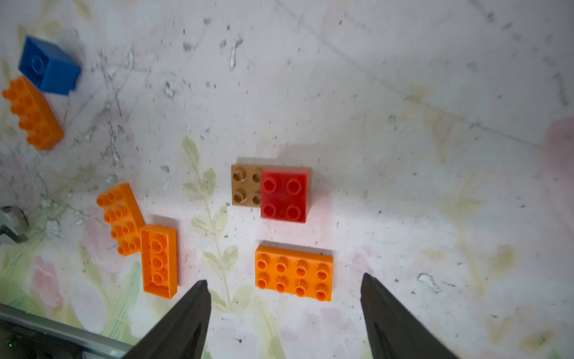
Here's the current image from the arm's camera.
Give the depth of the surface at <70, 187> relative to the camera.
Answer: 22.0 centimetres.
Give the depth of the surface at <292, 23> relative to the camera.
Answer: 14.2 centimetres.
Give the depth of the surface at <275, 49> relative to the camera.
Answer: 14.7 centimetres.
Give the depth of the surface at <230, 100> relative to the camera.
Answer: 16.2 centimetres.
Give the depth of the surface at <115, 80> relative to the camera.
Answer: 18.4 centimetres.
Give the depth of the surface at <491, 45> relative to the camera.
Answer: 11.9 centimetres.
